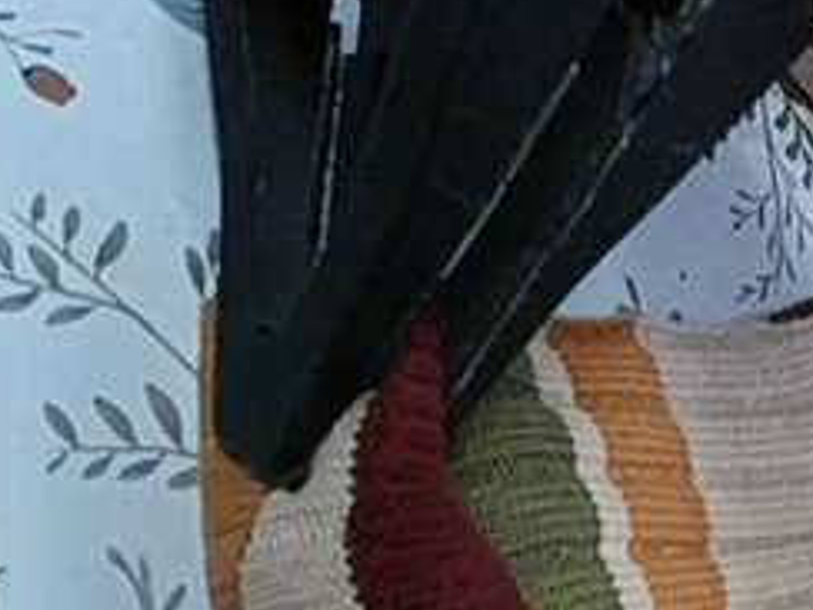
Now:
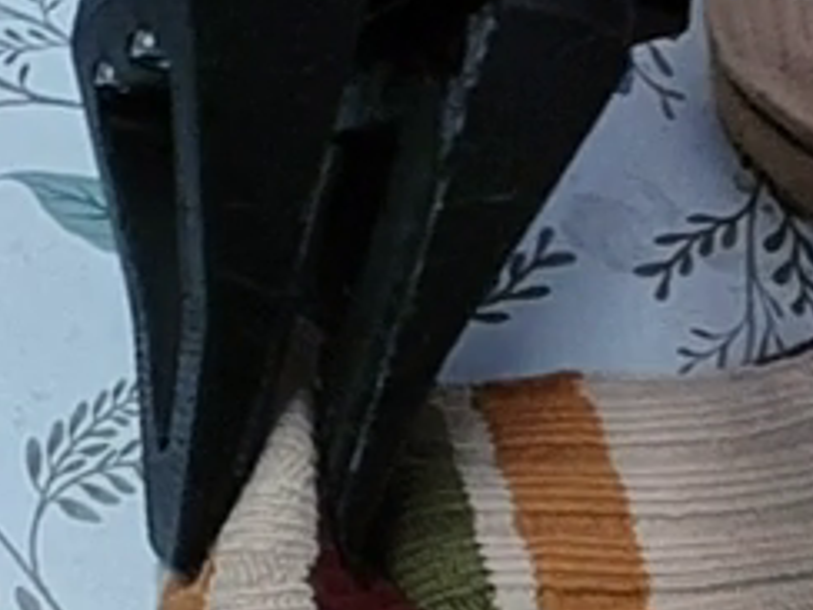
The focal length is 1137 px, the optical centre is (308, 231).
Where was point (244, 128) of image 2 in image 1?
moved
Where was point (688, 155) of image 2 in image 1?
hidden
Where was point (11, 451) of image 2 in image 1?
[169, 261]
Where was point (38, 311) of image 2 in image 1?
[165, 108]
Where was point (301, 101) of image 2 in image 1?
moved
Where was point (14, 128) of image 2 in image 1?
out of view
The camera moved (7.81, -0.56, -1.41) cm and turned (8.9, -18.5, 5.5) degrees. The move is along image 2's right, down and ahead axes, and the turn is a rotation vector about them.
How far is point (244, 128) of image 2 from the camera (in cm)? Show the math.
In image 1: it moved, so can't triangulate
Estimated depth ~ 11.4 cm
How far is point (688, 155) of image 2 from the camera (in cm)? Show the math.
In image 1: hidden, so can't triangulate
Estimated depth ~ 20.9 cm
